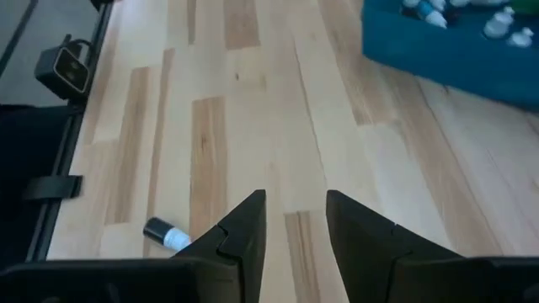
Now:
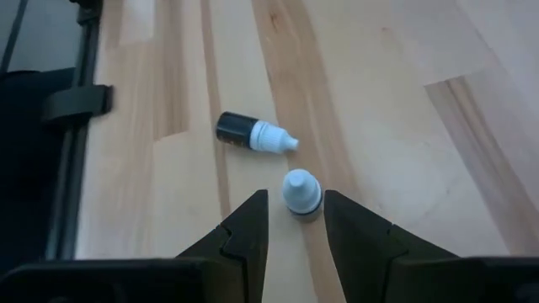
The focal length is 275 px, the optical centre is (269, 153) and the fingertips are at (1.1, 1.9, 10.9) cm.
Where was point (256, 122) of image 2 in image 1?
[170, 229]
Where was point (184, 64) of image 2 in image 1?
[136, 169]
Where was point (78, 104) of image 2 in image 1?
[55, 188]
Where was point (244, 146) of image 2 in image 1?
[161, 243]
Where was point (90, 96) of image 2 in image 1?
[65, 181]
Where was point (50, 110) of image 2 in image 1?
[33, 191]
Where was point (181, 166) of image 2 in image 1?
[119, 249]
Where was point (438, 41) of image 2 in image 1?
[301, 182]
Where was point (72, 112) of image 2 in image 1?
[49, 196]
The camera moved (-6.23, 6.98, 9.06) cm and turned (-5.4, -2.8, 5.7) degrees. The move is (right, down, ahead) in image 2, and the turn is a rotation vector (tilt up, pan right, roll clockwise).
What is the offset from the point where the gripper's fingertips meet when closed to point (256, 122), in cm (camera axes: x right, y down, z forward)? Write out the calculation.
In image 1: (170, 229)
Lens distortion: small
Without the rotation = (170, 229) rotated by (5.4, 2.8, -5.7) degrees = (193, 209)
Disparity in y = 209 - 122 = 87 px
Pixels from centre = 209 - 153 = 56 px
Depth = (focal length * move down - pixels from centre * move ahead) / disparity = (275 * 6.98 - 56 * 9.06) / 87 = (1919.5 - 507.36) / 87 = 1412.14 / 87 = 16.2 cm
Right of the camera = (x - centre x) * depth / focal length = (256 - 269) * 16.2 / 275 = -0.8 cm
Down from the camera = (y - centre y) * depth / focal length = (122 - 153) * 16.2 / 275 = -1.8 cm
From the fingertips = (right, down, depth) - fingertips = (-0.8, -1.8, 16.2) - (1.1, 1.9, 10.9) = (-1.9, -3.7, 5.3) cm
Would closing now pinch that exact spot? no
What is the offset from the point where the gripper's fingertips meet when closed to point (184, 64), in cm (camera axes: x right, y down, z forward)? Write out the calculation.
In image 1: (136, 169)
Lens distortion: small
Without the rotation = (136, 169) rotated by (5.4, 2.8, -5.7) degrees = (153, 155)
Disparity in y = 155 - 64 = 91 px
Pixels from centre = 155 - 153 = 2 px
Depth = (focal length * move down - pixels from centre * move ahead) / disparity = (275 * 6.98 - 2 * 9.06) / 91 = (1919.5 - 18.12) / 91 = 1901.38 / 91 = 20.9 cm
Right of the camera = (x - centre x) * depth / focal length = (184 - 269) * 20.9 / 275 = -6.5 cm
Down from the camera = (y - centre y) * depth / focal length = (64 - 153) * 20.9 / 275 = -6.8 cm
From the fingertips = (right, down, depth) - fingertips = (-6.5, -6.8, 20.9) - (1.1, 1.9, 10.9) = (-7.6, -8.7, 10.0) cm
Would closing now pinch that exact spot? no
